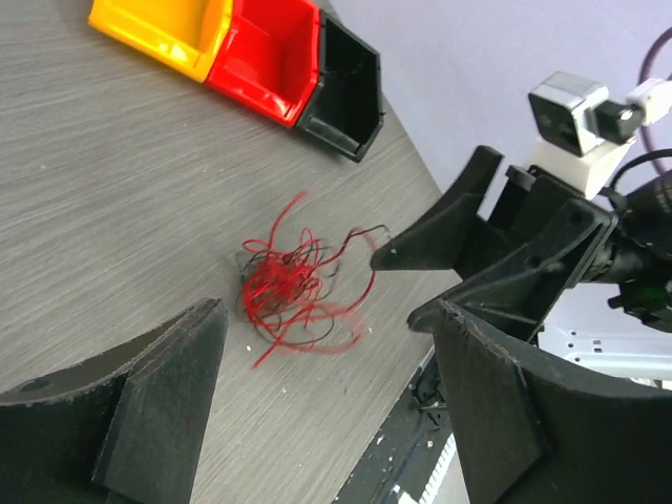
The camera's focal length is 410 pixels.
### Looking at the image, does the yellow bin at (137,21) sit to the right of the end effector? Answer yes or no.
No.

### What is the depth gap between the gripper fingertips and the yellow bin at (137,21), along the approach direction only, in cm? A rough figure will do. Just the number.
37

